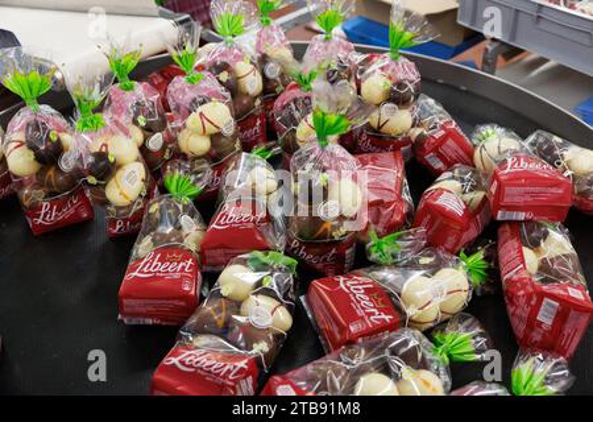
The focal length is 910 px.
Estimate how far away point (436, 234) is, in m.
0.857
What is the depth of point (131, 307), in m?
0.804
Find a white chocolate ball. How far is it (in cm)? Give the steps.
Position in the image: (269, 307)
Endpoints: (245, 300), (291, 322)
Apparent size = √((291 - 245)² + (322 - 300)²) = 51 px
True size ≈ 4.5 cm
Distance = focal length · true size / apparent size = 910 · 4.5 / 51 = 80.3 cm
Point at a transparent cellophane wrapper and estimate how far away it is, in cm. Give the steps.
Position in the image: (370, 369)
Endpoints: (268, 383), (447, 365)
Apparent size = √((447 - 268)² + (383 - 365)²) = 180 px
True size ≈ 14.7 cm
Distance = focal length · true size / apparent size = 910 · 14.7 / 180 = 74.3 cm
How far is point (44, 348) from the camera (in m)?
0.804
